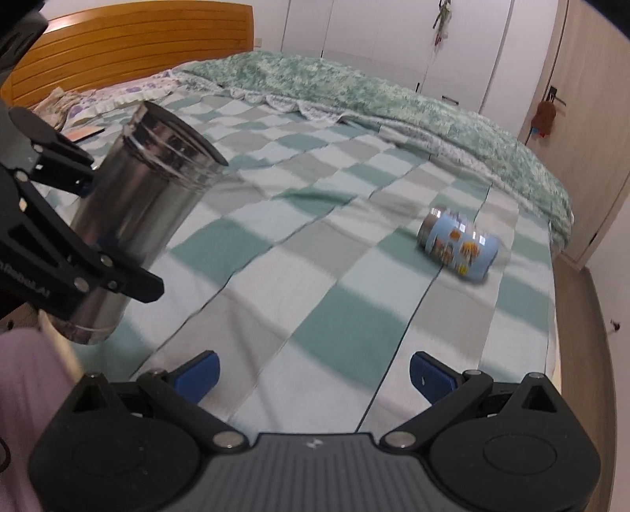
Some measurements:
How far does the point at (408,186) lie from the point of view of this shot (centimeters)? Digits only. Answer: 59.5
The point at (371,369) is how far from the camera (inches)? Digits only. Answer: 10.8
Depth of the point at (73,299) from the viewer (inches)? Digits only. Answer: 3.5
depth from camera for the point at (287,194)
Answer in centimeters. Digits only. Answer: 48.7
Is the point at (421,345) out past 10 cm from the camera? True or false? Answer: True.
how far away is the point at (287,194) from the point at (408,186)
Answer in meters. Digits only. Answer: 0.280
